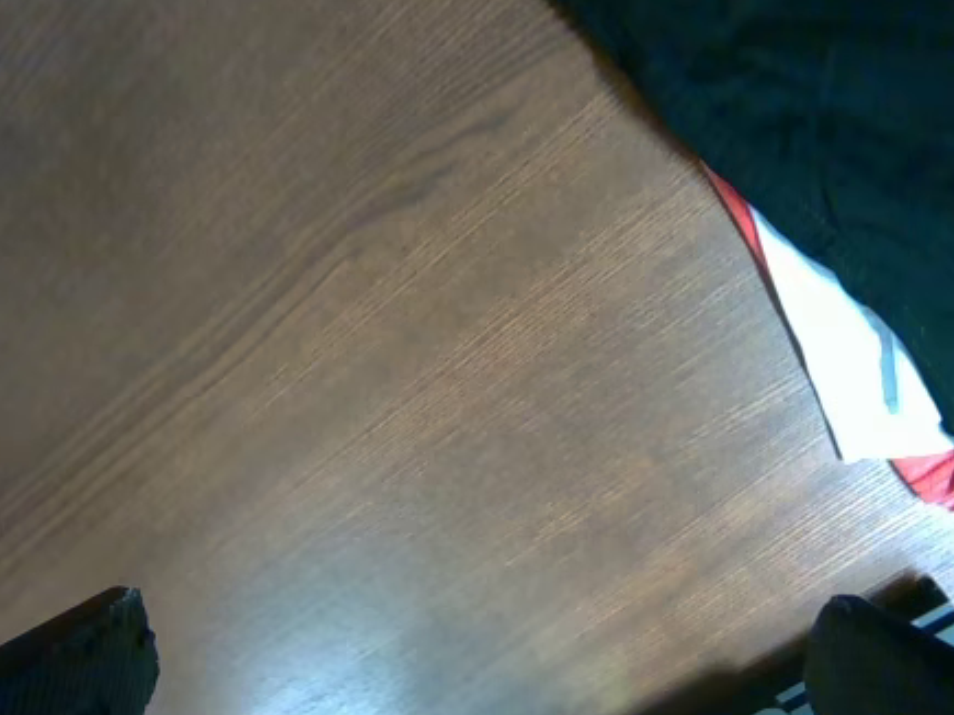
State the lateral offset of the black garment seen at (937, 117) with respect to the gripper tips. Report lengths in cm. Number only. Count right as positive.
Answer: 18.6
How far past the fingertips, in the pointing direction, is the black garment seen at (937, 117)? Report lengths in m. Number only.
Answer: 0.235
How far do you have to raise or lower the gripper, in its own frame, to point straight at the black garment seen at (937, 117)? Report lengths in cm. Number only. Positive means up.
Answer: 4.5
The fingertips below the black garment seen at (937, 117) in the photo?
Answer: yes
